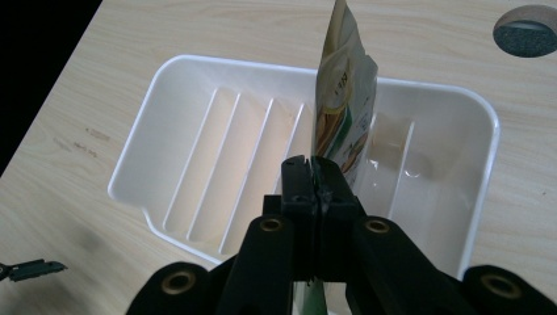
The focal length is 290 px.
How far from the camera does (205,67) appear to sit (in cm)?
22.5

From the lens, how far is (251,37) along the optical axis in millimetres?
324

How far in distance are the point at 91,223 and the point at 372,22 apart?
1.247 ft

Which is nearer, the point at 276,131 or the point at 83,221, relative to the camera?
the point at 276,131

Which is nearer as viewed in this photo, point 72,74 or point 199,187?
point 199,187

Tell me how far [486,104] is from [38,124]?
537mm

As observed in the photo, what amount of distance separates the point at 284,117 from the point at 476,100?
148 mm

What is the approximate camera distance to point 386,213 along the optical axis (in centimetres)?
22.7

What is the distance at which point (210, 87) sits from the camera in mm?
246

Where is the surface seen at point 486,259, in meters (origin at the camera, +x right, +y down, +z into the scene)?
(0.147, 0.071, 0.199)

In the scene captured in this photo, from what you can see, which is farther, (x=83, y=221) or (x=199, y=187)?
(x=83, y=221)

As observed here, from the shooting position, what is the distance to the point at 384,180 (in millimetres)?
234

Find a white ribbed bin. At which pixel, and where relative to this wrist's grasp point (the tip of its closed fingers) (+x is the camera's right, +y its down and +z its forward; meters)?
[163,138], offset (-0.104, -0.025, 0.125)

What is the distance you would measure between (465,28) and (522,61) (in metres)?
0.052

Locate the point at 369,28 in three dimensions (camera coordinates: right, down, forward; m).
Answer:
(0.090, -0.127, 0.276)

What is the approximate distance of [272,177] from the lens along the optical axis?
270 millimetres

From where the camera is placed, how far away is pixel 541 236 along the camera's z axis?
7.57 inches

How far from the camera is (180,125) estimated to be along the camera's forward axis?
0.246 m
